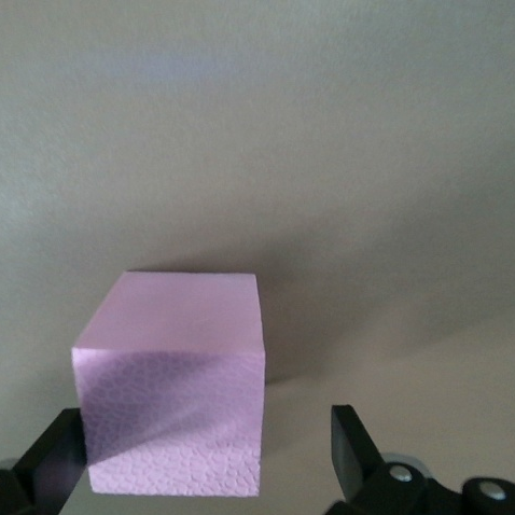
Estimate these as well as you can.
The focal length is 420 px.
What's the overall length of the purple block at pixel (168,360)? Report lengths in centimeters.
8.2 cm
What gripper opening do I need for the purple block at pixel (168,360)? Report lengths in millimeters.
58 mm
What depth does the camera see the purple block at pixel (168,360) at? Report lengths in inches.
4.9 in
